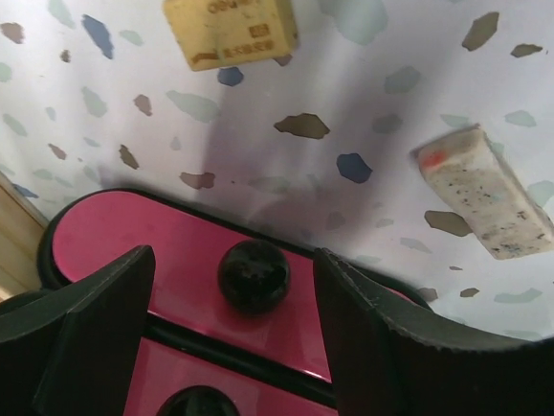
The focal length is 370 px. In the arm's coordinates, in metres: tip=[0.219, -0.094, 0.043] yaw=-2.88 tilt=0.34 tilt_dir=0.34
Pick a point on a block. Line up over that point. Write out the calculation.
Block: at (233, 18)
Spot straight below the gripper: (233, 250)
Error right in the image ~ -0.004 m
Error up in the image ~ 0.084 m
Image right, in the arm's axes = (cos(yaw), sin(yaw)) = (cos(-2.88), sin(-2.88)) = (-0.966, -0.259)
Image up, in the arm's axes = (-sin(yaw), cos(yaw)) = (0.259, -0.966)
Move = error right * image right + error up * image up = -0.004 * (-0.966, -0.259) + 0.084 * (0.259, -0.966) = (0.026, -0.080) m
New position = tip + move = (0.219, -0.094) + (0.026, -0.080) = (0.245, -0.174) m
Distance to move = sqrt(0.026**2 + (-0.080)**2) = 0.084 m
Lined up to begin with (within 0.02 m)? 0.084 >= 0.02, so no
